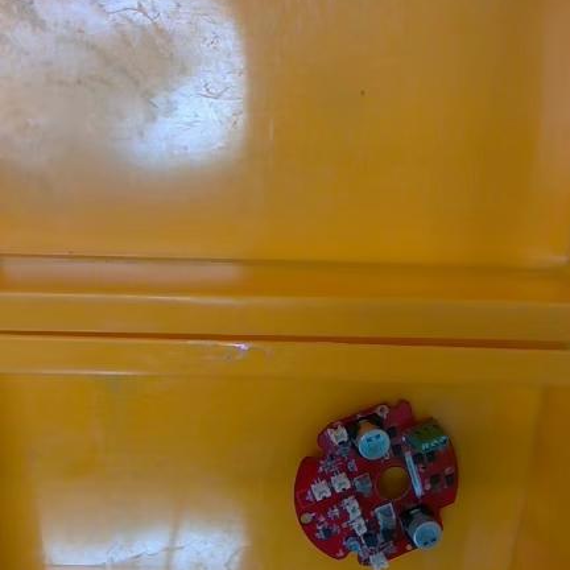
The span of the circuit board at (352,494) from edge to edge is 9.1 cm.
